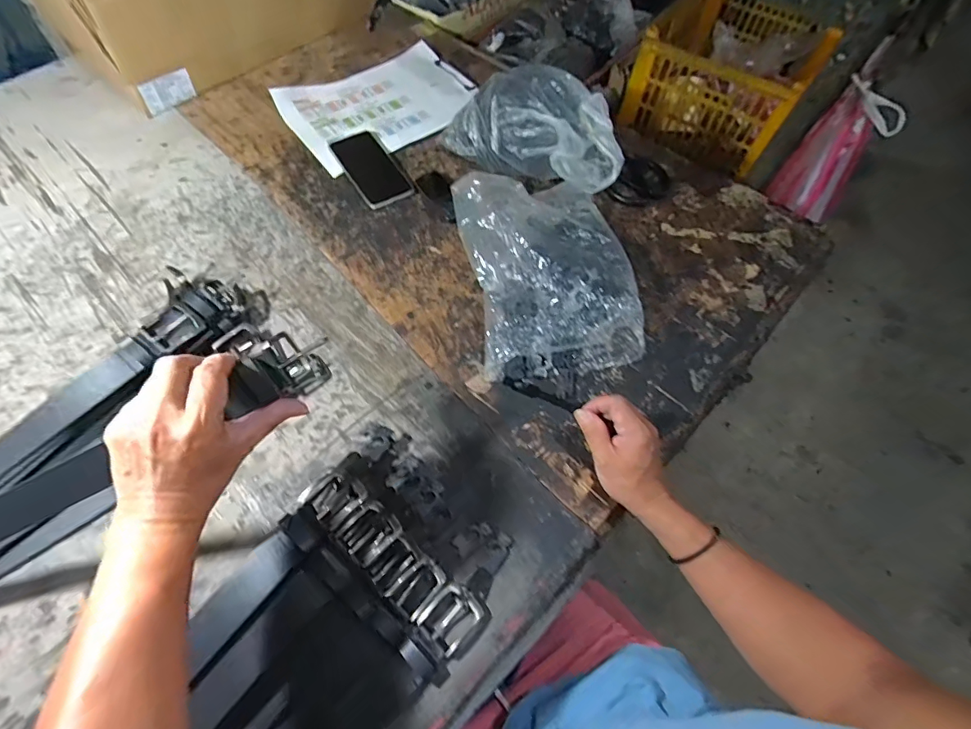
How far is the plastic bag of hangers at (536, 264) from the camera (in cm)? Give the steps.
Edges: (496, 174), (496, 382)
Actual size across the view ≈ 28.2 cm
Size in pixels = 382 - 174 = 208 px
Focal length ≈ 470 px
Distance = focal length × actual size / size in pixels = 470 × 28.2 / 208 = 63.7 cm
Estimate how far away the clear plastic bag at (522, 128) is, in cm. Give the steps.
Edges: (445, 128), (622, 167)
Actual size across the view ≈ 26.8 cm
Size in pixels = √((622 - 445)² + (167 - 128)²) = 181 px
Distance = focal length × actual size / size in pixels = 470 × 26.8 / 181 = 69.6 cm
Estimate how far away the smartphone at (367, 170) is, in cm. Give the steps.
Edges: (348, 136), (395, 201)
Actual size across the view ≈ 13.0 cm
Size in pixels = √((395 - 348)² + (201 - 136)²) = 80 px
Distance = focal length × actual size / size in pixels = 470 × 13.0 / 80 = 76.4 cm
